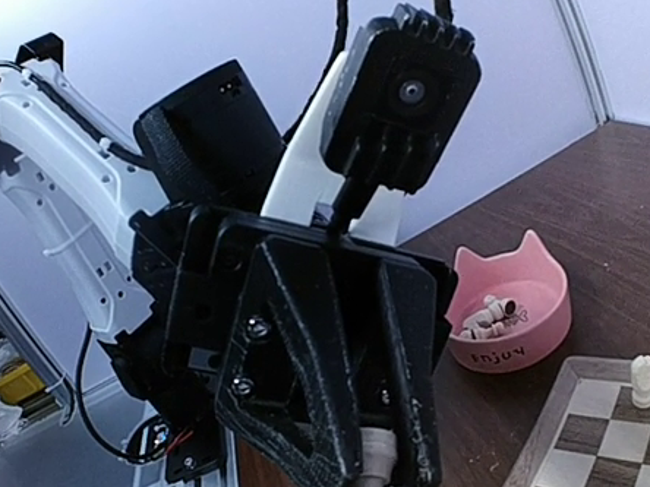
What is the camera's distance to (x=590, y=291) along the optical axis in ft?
1.391

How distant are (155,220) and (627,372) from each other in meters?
0.334

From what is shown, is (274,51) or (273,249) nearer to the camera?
(273,249)

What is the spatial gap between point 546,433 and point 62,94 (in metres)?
0.411

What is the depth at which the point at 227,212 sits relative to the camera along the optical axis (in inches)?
6.44

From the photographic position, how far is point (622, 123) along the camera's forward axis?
2.232 ft

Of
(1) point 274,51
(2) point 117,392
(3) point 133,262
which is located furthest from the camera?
(2) point 117,392

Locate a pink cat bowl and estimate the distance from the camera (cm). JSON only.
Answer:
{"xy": [508, 319], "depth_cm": 43.3}

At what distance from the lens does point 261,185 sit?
0.223m

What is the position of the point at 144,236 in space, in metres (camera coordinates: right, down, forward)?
(-0.107, -0.004, 0.282)

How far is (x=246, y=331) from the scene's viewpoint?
0.145 metres

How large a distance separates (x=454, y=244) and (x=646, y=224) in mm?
246

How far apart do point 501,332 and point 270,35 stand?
46.7cm

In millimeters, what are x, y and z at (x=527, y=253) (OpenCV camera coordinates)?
(196, 9, 454)

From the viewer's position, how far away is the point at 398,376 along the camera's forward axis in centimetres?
12.0

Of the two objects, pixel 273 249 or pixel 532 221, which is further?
pixel 532 221

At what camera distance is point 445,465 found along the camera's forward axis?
1.114 feet

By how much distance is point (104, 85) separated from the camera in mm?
580
